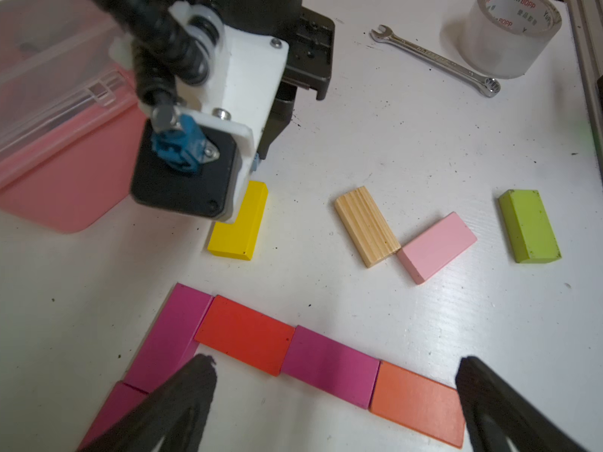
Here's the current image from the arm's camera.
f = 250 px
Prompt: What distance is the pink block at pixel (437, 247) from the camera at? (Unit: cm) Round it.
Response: 20 cm or so.

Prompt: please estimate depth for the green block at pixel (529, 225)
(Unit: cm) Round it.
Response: Roughly 21 cm.

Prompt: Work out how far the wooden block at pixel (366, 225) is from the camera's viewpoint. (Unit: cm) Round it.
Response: Depth: 20 cm.

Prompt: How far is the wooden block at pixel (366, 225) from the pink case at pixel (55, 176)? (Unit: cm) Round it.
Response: roughly 21 cm

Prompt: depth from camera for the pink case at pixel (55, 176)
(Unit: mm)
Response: The depth is 159 mm.

